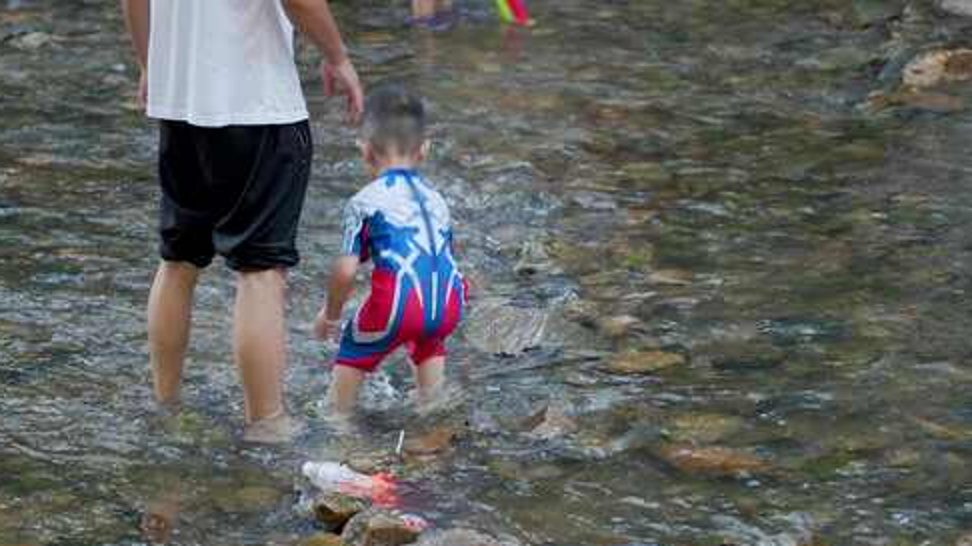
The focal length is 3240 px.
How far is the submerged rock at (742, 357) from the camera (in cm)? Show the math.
Edge pixels: (709, 361), (785, 354)
True size ≈ 23.7 cm
Size in pixels = sqrt((785 - 709)^2 + (361 - 354)^2) = 76 px
Depth = focal length * true size / size in pixels = 3240 * 23.7 / 76 = 1010.4 cm
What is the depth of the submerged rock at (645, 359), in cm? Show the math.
Edge pixels: (607, 361), (684, 361)
True size ≈ 24.2 cm
Size in pixels = 684 - 607 = 77 px
Depth = focal length * true size / size in pixels = 3240 * 24.2 / 77 = 1018.3 cm
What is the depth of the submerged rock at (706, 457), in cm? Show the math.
Edge pixels: (661, 458), (765, 461)
True size ≈ 28.1 cm
Size in pixels = sqrt((765 - 661)^2 + (461 - 458)^2) = 104 px
Depth = focal length * true size / size in pixels = 3240 * 28.1 / 104 = 875.4 cm
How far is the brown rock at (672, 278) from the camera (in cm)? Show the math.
Edge pixels: (647, 276), (691, 278)
True size ≈ 15.7 cm
Size in pixels = sqrt((691 - 647)^2 + (278 - 276)^2) = 44 px
Depth = focal length * true size / size in pixels = 3240 * 15.7 / 44 = 1156.1 cm
